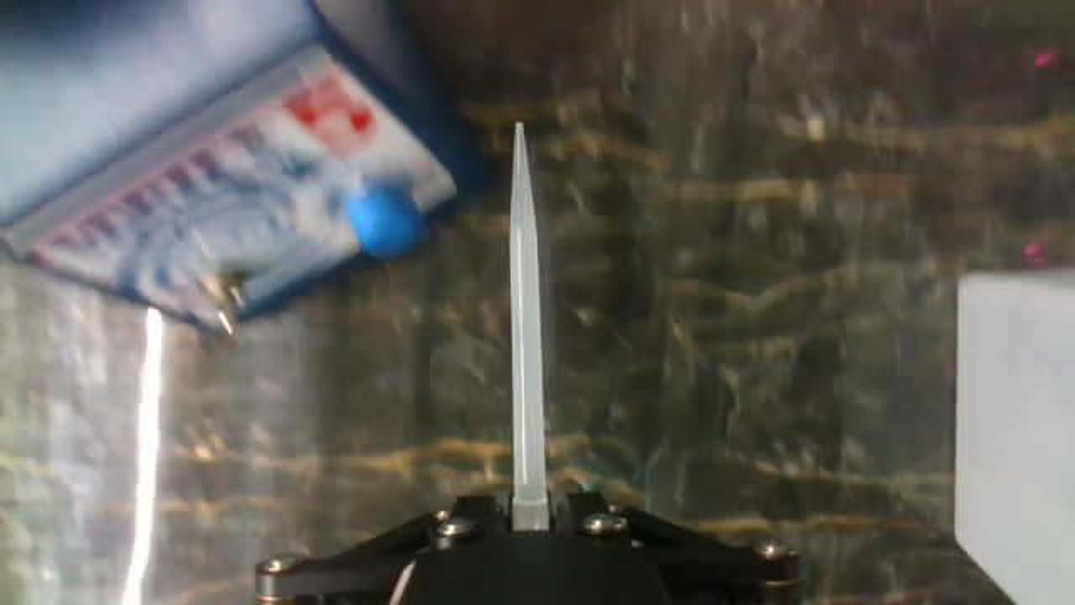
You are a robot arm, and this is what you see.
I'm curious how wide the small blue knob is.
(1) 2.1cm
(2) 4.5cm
(1) 2.1cm
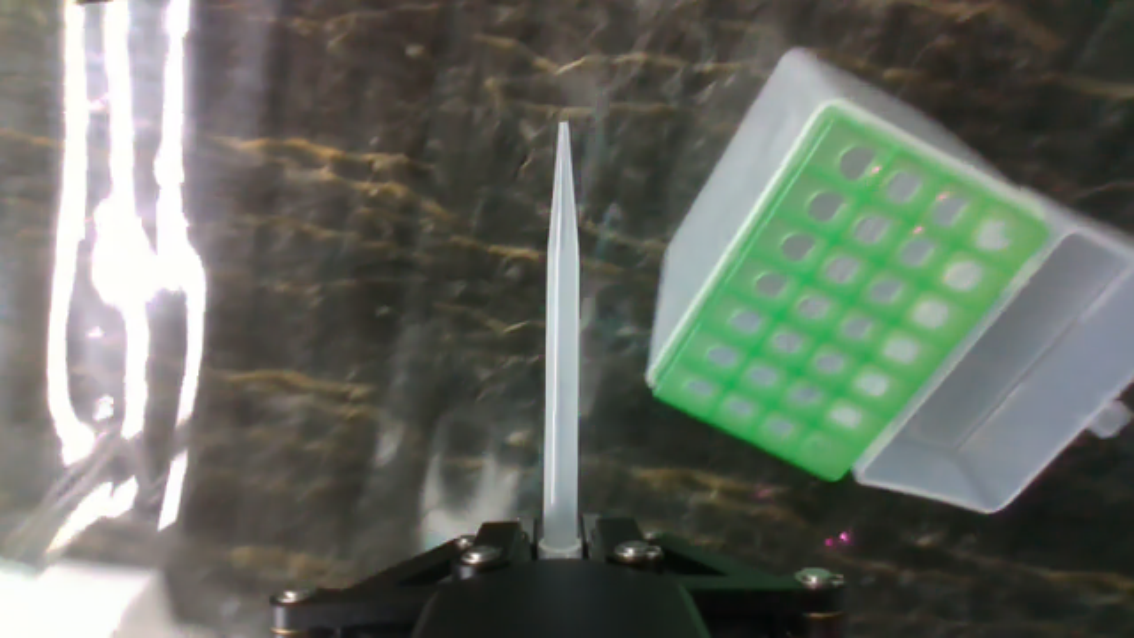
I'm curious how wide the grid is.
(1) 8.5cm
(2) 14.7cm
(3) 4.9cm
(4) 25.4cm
(1) 8.5cm
